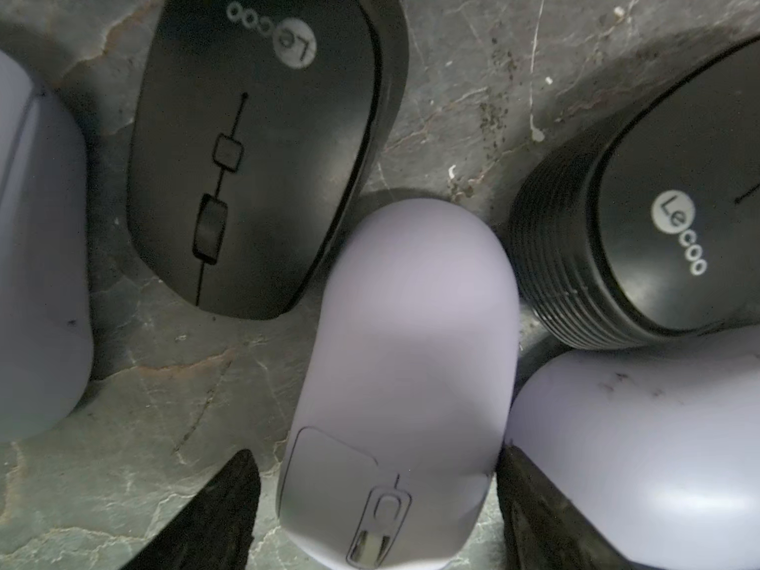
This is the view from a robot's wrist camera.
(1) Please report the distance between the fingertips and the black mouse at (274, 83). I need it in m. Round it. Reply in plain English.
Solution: About 0.10 m from the black mouse at (274, 83).
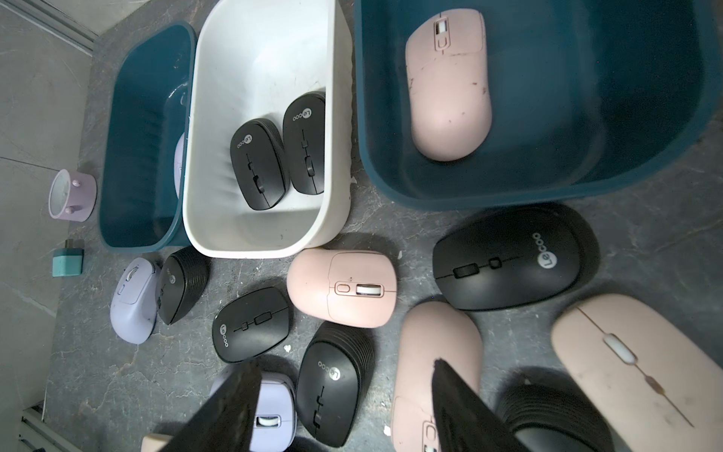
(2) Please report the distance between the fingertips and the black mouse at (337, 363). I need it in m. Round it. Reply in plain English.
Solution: About 0.12 m from the black mouse at (337, 363).
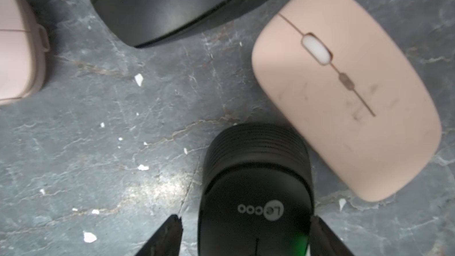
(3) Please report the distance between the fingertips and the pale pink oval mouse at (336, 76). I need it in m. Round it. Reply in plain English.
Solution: About 0.08 m from the pale pink oval mouse at (336, 76).
